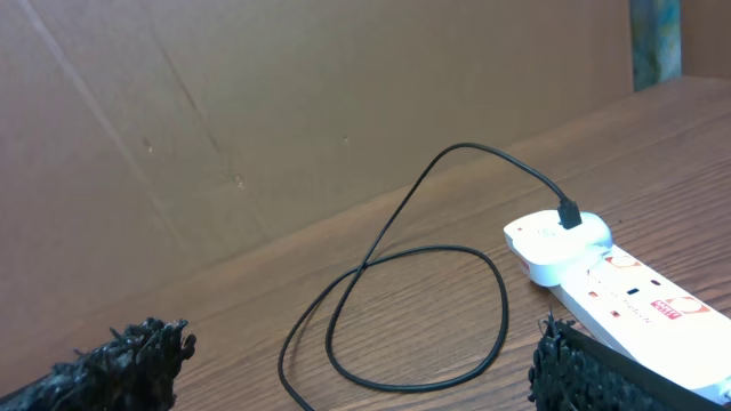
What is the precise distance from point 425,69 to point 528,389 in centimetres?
45.9

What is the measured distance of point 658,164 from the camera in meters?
0.415

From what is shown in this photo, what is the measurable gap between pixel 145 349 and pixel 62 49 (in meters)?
0.633

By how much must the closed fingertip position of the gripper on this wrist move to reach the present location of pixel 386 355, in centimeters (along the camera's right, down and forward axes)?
(2.2, 10.3, 24.1)

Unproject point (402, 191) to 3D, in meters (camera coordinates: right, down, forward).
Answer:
(0.068, -0.022, 0.626)

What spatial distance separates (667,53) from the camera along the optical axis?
0.583 meters

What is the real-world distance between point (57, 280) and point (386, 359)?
656 millimetres

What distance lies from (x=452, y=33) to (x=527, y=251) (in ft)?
1.256

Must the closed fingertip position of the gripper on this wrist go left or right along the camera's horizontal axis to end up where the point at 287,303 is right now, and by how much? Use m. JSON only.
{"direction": "left", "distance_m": 0.095}

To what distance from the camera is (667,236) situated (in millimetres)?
323

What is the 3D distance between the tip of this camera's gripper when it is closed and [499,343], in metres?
0.243

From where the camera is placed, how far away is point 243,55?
21.33 inches

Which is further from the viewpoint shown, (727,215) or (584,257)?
(727,215)

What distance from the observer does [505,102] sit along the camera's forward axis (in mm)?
596

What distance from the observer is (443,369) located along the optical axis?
0.299 m

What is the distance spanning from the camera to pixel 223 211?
2.076 feet

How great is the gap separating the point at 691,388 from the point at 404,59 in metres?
0.495

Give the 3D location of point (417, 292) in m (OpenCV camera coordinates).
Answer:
(0.059, 0.094, 0.393)

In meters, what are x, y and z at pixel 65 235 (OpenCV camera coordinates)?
(-0.507, 0.054, 0.627)

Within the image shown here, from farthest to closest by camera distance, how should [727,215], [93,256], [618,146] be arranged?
[93,256] → [618,146] → [727,215]

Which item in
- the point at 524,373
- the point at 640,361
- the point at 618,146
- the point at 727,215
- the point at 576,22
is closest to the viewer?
the point at 640,361

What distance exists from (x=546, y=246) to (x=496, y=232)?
0.127 metres

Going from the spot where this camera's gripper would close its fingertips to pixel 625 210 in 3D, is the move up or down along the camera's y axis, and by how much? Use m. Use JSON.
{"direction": "up", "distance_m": 0.028}

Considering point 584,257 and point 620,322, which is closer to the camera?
point 620,322

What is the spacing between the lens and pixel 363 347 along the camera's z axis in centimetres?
35.5

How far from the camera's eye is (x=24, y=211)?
605 mm

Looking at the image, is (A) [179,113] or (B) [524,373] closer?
(B) [524,373]
